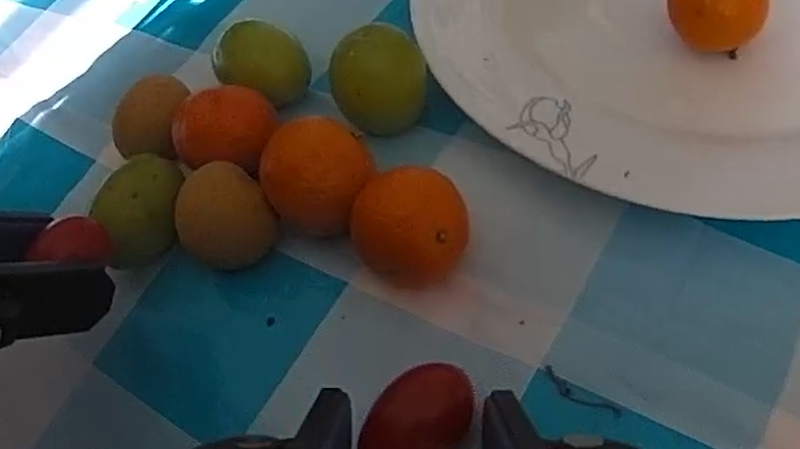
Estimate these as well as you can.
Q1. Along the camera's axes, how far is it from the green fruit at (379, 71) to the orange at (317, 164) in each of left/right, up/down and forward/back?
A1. left: 1.5 cm, down: 2.8 cm and back: 1.7 cm

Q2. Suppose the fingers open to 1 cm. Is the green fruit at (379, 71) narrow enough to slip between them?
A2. no

